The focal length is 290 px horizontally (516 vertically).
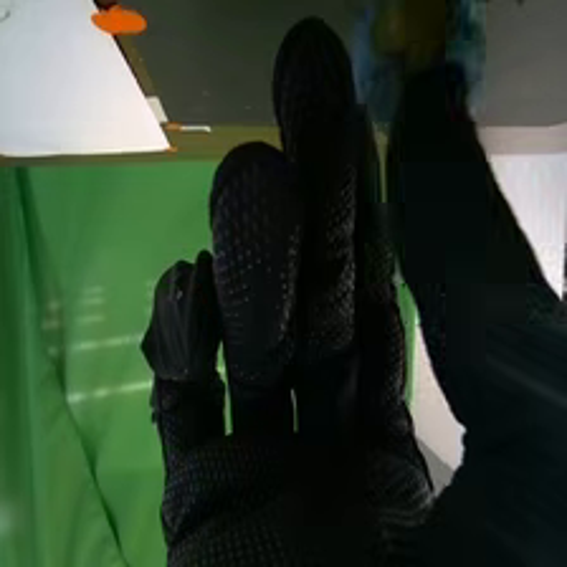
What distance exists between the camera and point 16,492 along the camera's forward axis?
3.542 ft

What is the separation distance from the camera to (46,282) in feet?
3.539

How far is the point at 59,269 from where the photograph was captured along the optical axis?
3.577 ft

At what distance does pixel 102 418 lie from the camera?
46.15 inches

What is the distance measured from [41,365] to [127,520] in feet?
1.631

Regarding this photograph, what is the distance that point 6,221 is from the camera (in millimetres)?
1027

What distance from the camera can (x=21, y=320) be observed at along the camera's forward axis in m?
1.053

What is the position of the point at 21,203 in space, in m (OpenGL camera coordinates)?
(-0.974, 0.161, -1.043)

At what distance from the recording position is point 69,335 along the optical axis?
1110mm

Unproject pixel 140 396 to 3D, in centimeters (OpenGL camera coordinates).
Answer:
(-62.5, -27.7, -122.0)

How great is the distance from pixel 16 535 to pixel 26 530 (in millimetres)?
28

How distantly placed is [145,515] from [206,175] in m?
0.888

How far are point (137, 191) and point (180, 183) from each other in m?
0.168

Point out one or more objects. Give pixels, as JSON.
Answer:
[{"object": "bluish blossom", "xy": [413, 26]}]

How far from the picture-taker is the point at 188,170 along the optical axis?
120.4cm
